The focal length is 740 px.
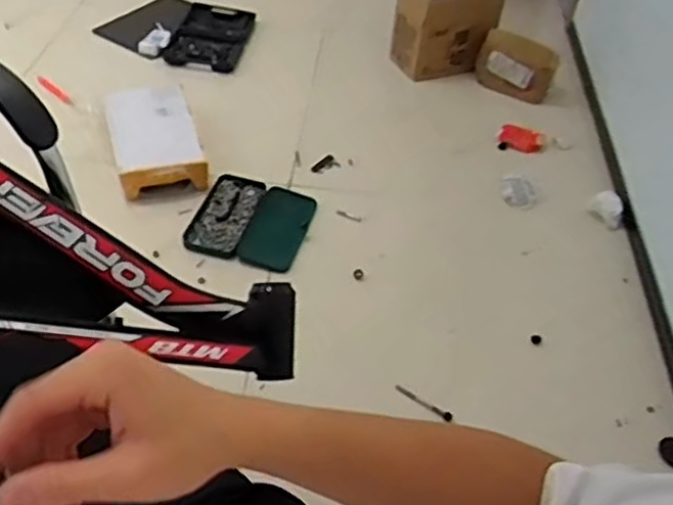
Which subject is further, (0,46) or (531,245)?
(0,46)

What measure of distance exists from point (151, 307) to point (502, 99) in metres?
1.39

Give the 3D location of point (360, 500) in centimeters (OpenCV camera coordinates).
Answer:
(1.4, 14.7, 44.3)

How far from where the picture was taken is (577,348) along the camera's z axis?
4.734ft

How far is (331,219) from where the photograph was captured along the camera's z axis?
163.6cm

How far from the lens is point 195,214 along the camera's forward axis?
1643 millimetres

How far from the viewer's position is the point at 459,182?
1.79 metres

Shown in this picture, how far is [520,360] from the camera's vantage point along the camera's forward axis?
1.47 m

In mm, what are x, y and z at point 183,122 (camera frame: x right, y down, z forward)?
(-363, -310, 1733)

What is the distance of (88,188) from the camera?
1.56 m

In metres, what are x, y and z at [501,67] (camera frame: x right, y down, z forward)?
(0.450, -0.504, 2.020)

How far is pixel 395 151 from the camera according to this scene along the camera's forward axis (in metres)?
1.89

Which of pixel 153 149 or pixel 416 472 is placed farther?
pixel 153 149

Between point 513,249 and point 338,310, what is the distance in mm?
447

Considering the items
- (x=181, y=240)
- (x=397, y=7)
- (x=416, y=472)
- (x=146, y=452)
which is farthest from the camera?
(x=397, y=7)

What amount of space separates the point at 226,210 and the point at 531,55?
2.987 feet

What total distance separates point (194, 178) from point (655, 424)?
105.8 cm

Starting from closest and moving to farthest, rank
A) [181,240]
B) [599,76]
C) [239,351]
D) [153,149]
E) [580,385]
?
[239,351] < [580,385] < [181,240] < [153,149] < [599,76]

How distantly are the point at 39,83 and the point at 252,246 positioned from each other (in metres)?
0.88

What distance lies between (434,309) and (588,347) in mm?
304

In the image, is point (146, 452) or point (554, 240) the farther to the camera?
point (554, 240)

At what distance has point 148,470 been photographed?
0.35 metres

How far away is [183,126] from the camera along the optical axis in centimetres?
172.9
